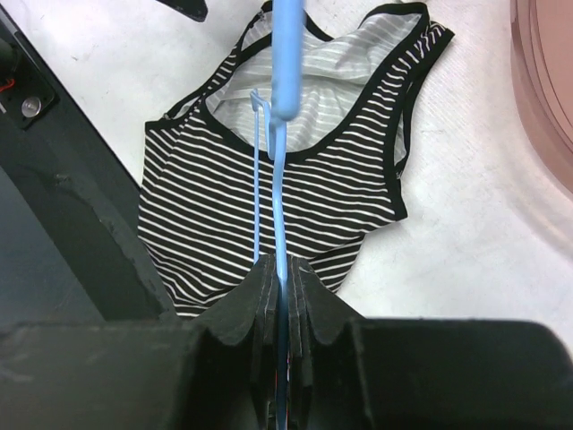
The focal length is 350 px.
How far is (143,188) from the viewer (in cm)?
39.4

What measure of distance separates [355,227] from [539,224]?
19.1cm

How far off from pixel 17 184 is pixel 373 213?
47.0 centimetres

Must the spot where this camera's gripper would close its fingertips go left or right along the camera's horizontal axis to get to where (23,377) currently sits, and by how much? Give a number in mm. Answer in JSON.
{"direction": "left", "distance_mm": 19}

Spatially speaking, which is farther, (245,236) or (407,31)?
(407,31)

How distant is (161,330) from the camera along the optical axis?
33mm

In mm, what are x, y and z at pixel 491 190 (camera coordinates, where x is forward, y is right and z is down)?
(365, 215, -24)

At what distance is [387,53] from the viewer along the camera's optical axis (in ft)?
1.23

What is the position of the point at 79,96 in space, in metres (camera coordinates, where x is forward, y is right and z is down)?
(0.471, -0.278, -0.159)

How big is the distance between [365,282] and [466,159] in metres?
0.17

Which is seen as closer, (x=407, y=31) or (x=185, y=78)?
(x=407, y=31)

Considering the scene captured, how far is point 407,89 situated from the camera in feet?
1.21

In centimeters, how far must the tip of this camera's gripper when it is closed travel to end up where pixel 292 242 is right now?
18.5

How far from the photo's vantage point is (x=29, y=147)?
1.562 ft

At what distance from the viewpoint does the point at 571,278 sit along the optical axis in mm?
343

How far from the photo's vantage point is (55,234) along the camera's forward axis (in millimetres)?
454

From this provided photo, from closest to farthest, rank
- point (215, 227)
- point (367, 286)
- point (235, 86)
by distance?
point (215, 227), point (367, 286), point (235, 86)

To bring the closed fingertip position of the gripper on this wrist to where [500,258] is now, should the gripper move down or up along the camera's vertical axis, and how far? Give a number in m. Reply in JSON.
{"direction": "down", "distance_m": 0.027}

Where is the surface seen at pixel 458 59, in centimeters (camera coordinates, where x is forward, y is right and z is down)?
(38.5, 19.2, -17.0)

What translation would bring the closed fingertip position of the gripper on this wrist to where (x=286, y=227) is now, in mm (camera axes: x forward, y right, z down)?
(193, 4, -6)

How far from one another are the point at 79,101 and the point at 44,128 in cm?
6.2

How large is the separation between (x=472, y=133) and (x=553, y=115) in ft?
0.42

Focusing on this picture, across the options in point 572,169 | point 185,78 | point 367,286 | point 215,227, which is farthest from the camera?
point 185,78

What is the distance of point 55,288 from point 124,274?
0.327 ft

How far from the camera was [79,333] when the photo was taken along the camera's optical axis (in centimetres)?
3.2

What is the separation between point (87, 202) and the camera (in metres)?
0.45
